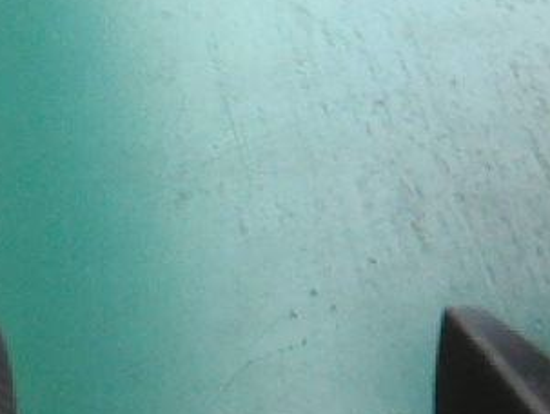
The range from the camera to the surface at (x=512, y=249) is 15.4 inches.
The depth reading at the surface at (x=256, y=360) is 14.2 inches.
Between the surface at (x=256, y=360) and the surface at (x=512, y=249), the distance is 4.7 inches.
